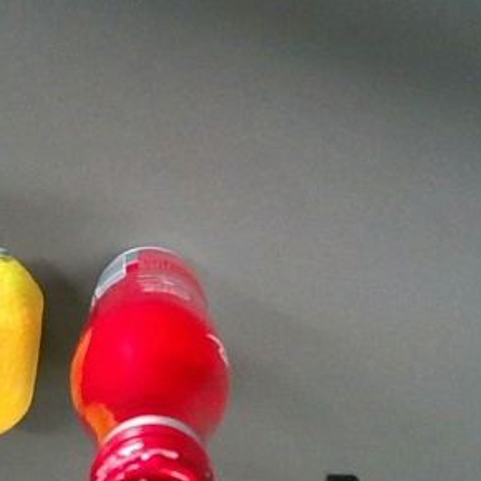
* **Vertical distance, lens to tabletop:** 29 cm
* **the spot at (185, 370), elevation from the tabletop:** 12 cm
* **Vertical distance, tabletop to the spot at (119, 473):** 16 cm
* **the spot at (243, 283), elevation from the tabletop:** 0 cm
